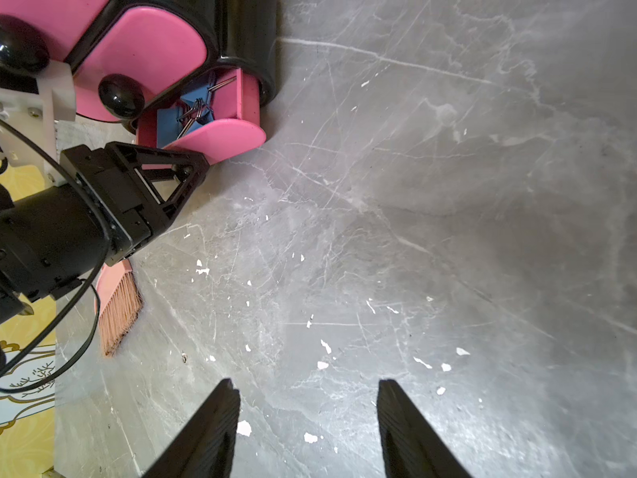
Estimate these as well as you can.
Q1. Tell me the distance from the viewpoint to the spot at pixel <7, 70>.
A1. About 0.158 m

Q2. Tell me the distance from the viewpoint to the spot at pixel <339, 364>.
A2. About 0.199 m

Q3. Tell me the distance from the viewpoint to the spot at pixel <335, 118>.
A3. About 0.215 m

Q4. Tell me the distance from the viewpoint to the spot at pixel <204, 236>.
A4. About 0.292 m

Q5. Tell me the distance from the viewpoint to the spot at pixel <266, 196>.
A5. About 0.247 m

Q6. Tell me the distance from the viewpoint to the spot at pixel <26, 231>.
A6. About 0.151 m

